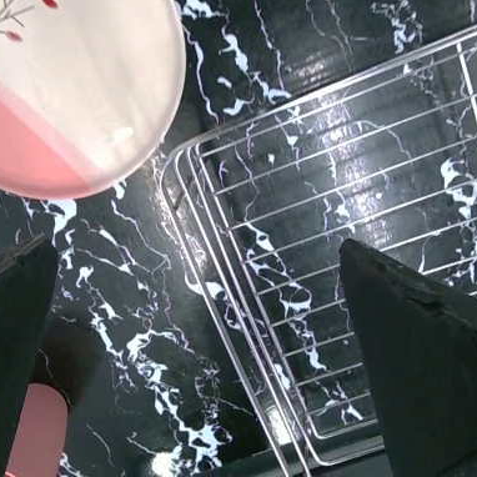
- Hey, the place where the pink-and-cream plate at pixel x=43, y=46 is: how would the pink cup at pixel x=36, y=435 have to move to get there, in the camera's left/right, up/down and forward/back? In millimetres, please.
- Right 7 mm; up 286 mm; back 6 mm.
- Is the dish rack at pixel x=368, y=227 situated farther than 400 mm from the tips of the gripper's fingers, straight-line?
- Nope.
